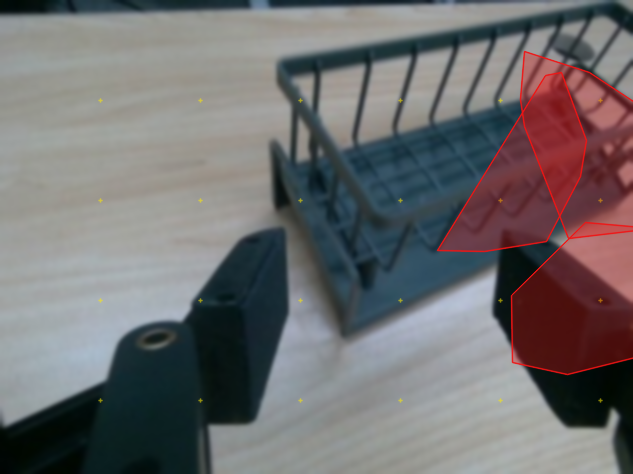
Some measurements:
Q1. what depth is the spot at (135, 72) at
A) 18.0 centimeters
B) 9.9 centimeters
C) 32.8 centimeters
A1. C) 32.8 centimeters

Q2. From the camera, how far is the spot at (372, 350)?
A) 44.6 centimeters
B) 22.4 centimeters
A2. B) 22.4 centimeters

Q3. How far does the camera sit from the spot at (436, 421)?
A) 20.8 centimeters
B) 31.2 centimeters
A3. A) 20.8 centimeters

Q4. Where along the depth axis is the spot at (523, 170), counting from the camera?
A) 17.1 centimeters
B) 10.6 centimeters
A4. A) 17.1 centimeters

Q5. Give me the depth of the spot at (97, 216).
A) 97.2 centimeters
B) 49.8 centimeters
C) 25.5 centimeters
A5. C) 25.5 centimeters

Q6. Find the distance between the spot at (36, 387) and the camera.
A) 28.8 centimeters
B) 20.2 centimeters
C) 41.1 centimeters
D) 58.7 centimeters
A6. B) 20.2 centimeters

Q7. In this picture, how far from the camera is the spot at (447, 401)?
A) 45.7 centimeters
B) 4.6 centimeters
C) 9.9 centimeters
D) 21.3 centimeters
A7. D) 21.3 centimeters

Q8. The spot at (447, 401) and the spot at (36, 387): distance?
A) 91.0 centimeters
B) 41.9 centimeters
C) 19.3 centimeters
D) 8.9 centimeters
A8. C) 19.3 centimeters

